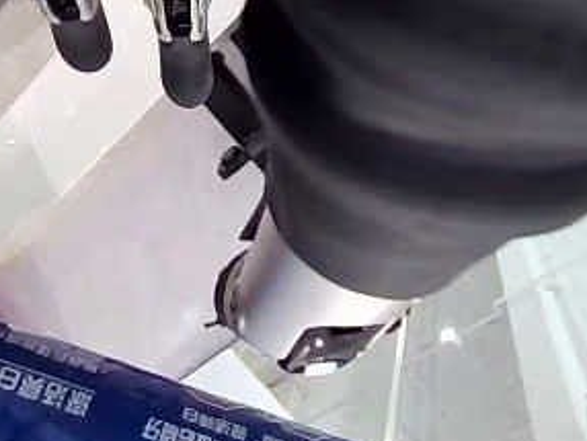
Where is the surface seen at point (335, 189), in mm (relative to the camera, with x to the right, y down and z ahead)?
(5, -4, 73)

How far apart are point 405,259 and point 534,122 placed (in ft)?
0.084

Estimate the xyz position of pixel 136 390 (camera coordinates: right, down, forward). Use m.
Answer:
(-0.030, 0.033, 0.120)

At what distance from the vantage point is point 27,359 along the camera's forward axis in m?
0.119

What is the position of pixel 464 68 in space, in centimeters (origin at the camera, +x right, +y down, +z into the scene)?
(1.5, -1.4, 5.5)

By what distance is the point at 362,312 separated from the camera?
9.0 cm

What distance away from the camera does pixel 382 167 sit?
0.066 m

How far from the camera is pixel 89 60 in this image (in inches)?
7.05

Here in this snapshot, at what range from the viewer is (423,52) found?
0.055 meters

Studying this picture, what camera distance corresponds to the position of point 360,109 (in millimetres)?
64

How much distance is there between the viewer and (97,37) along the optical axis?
17.4 cm

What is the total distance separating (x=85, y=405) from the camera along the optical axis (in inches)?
4.54

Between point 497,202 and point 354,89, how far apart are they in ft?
0.065

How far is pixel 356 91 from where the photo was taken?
61 millimetres

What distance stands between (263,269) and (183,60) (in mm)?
95
